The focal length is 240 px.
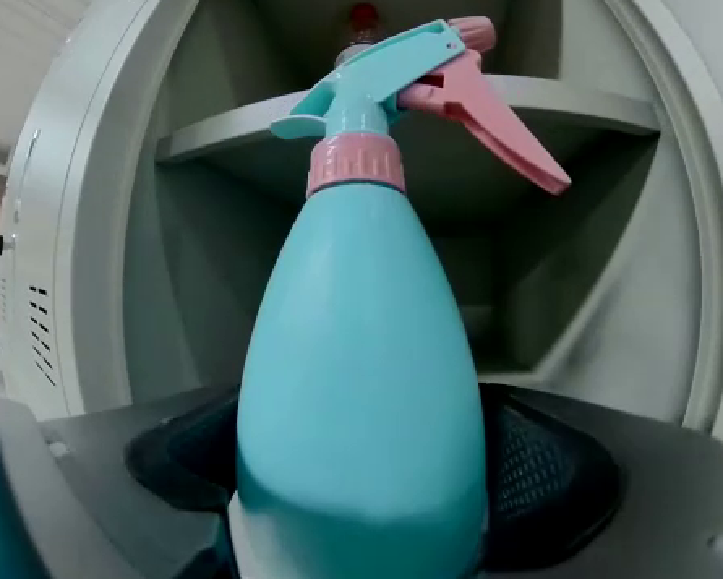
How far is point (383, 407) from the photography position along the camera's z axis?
54 mm

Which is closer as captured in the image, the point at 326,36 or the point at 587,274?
the point at 587,274

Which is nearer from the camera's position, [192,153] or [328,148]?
[328,148]

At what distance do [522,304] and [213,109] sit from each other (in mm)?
377

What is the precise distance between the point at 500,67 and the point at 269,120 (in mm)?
357

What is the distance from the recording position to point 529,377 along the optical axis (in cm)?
23.8

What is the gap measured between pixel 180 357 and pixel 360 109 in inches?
6.69

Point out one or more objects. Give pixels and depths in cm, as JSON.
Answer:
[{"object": "bottle", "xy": [363, 375], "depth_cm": 5.4}]

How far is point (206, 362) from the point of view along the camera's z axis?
0.162 m

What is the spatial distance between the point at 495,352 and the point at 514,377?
99 mm

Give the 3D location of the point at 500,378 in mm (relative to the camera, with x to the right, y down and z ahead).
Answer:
(153, 102, 250)

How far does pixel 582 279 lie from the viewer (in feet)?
0.525

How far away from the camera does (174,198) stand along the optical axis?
4.84 inches

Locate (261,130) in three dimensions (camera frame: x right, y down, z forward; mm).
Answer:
(-49, -76, 99)

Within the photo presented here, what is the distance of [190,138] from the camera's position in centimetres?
10.3

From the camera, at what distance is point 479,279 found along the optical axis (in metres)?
0.385

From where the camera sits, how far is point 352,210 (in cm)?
6.2

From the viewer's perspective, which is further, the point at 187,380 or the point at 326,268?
the point at 187,380
